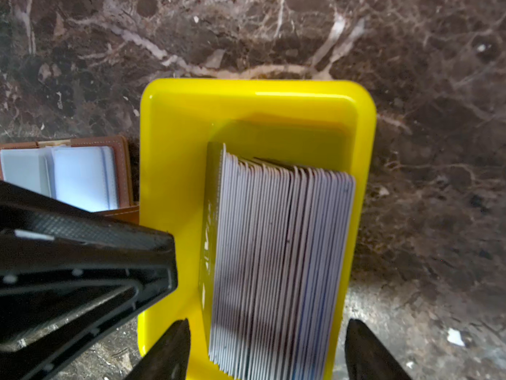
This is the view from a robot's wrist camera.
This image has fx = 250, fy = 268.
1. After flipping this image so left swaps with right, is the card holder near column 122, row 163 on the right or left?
Right
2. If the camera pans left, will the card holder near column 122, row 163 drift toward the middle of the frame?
Yes
